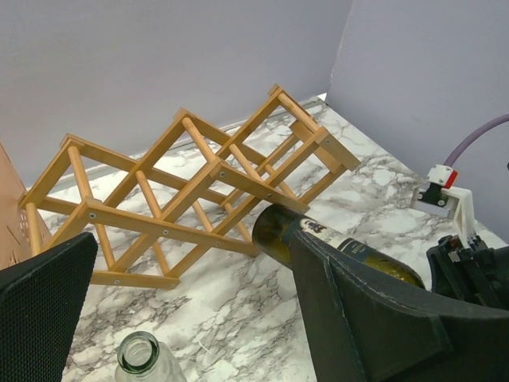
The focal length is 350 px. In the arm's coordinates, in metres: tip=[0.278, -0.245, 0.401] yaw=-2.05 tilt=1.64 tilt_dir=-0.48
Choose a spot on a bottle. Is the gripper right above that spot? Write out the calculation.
Bottle: at (279, 222)
Where the gripper would land: below the picture
Error right in the picture ≈ 0.109 m
Error up in the picture ≈ 0.196 m
Picture right, in the arm's axes = (cos(yaw), sin(yaw)) = (cos(-2.05), sin(-2.05)) = (-0.461, -0.887)
Picture up, in the arm's axes = (-sin(yaw), cos(yaw)) = (0.887, -0.461)
Move = error right · picture right + error up · picture up = 0.109 · (-0.461, -0.887) + 0.196 · (0.887, -0.461) = (0.124, -0.187) m
Target = tip + move = (0.278, -0.245) + (0.124, -0.187) = (0.402, -0.432) m
Length of the move = √(0.124² + (-0.187)²) = 0.224 m
Lined up (within 0.02 m)? 0.224 ≥ 0.02, so no
